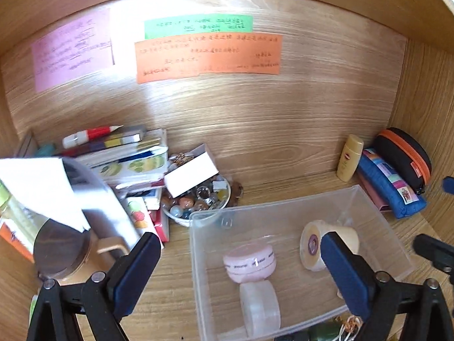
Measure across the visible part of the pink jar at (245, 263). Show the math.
True span ~ 5.9 cm
Opposite edges: (225, 269), (275, 256)
Apparent span = sqrt((275 - 225)**2 + (269 - 256)**2) = 52 px
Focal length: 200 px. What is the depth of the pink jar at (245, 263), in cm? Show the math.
Distance from the camera = focal length * true span / apparent span = 200 * 5.9 / 52 = 22.7 cm
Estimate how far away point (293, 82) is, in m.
0.29
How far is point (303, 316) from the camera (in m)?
0.20
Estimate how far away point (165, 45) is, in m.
0.21
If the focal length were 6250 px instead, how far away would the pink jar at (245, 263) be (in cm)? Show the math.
Distance from the camera = focal length * true span / apparent span = 6250 * 5.9 / 52 = 709.1 cm
